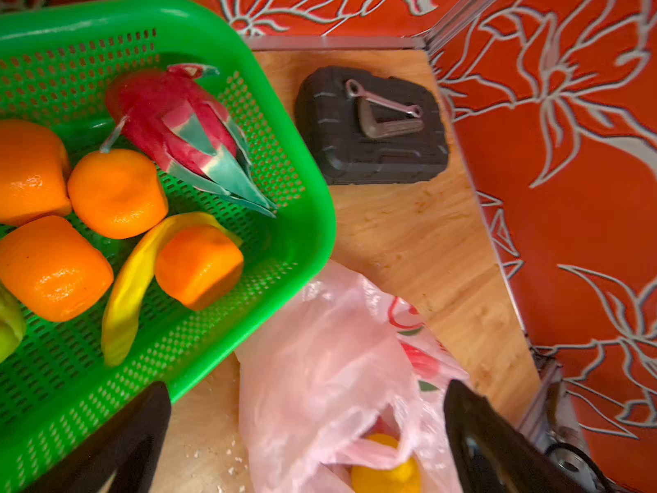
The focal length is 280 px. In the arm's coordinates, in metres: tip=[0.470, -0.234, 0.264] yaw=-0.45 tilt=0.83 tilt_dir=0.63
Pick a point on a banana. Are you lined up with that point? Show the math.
Banana: pixel (126, 299)
Spot straight below the gripper: (219, 350)
Gap right in the image ~ -0.070 m
Gap up in the image ~ 0.037 m
Image right, in the arm's axes = (cos(yaw), sin(yaw)) = (cos(-0.45), sin(-0.45)) = (0.900, -0.435)
Image up, in the arm's axes = (-sin(yaw), cos(yaw)) = (0.435, 0.900)
Move = gap right * image right + gap up * image up = -0.070 * (0.900, -0.435) + 0.037 * (0.435, 0.900) = (-0.047, 0.064) m
New position = tip + move = (0.470, -0.234) + (-0.047, 0.064) = (0.423, -0.170) m
Length of the move = sqrt((-0.047)**2 + 0.064**2) = 0.079 m
Lined up (within 0.02 m)? 0.079 >= 0.02, so no
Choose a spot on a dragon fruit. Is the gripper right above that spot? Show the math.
Dragon fruit: pixel (178, 119)
Spot straight below the gripper: (219, 350)
Gap right in the image ~ -0.047 m
Gap up in the image ~ 0.174 m
Image right, in the arm's axes = (cos(yaw), sin(yaw)) = (cos(-0.45), sin(-0.45)) = (0.900, -0.435)
Image up, in the arm's axes = (-sin(yaw), cos(yaw)) = (0.435, 0.900)
Move = gap right * image right + gap up * image up = -0.047 * (0.900, -0.435) + 0.174 * (0.435, 0.900) = (0.033, 0.177) m
New position = tip + move = (0.470, -0.234) + (0.033, 0.177) = (0.503, -0.057) m
Length of the move = sqrt(0.033**2 + 0.177**2) = 0.180 m
Lined up (within 0.02 m)? 0.180 >= 0.02, so no
